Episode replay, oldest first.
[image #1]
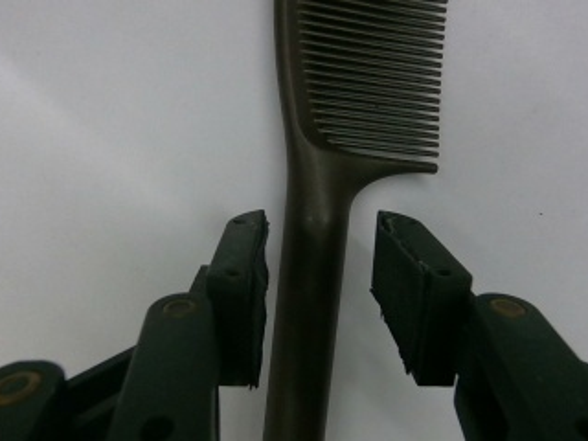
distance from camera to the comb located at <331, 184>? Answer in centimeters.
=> Roughly 9.3 centimeters from the viewpoint.
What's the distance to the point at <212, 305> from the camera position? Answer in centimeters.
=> Maybe 6.9 centimeters.
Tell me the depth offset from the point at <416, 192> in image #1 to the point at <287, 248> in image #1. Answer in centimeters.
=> Close to -3.1 centimeters.
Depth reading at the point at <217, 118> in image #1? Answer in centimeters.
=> Depth: 11.8 centimeters.
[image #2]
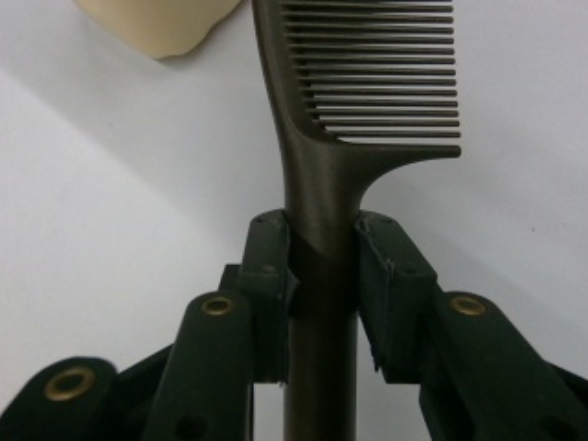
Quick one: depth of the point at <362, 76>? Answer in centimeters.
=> The depth is 8.4 centimeters.
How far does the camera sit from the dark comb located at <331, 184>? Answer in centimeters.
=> Roughly 8.2 centimeters.
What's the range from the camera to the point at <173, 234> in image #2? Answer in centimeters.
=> I'd say 16.8 centimeters.
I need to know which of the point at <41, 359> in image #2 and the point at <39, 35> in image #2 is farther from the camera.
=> The point at <39, 35> in image #2 is more distant.
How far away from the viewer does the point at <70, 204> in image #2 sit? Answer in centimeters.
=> Somewhere near 17.6 centimeters.
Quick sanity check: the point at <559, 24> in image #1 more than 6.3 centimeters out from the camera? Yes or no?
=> yes
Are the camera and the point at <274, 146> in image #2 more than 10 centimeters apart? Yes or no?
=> yes
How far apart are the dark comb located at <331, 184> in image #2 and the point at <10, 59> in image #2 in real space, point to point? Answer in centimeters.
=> It's about 20.7 centimeters.
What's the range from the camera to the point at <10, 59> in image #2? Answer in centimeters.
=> Somewhere near 20.0 centimeters.
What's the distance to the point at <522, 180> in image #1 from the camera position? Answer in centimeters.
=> 13.1 centimeters.
